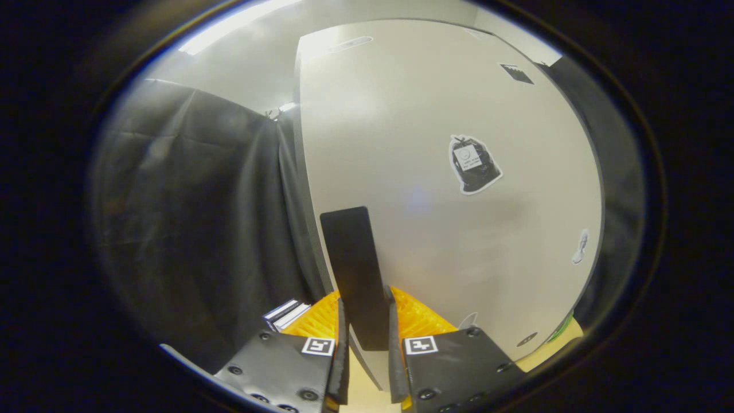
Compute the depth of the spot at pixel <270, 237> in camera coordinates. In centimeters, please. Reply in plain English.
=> It's roughly 56.0 cm from the lens.
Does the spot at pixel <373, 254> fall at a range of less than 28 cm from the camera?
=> yes
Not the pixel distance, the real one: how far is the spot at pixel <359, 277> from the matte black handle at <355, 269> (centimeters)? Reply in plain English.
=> Estimated: 0.6 cm.
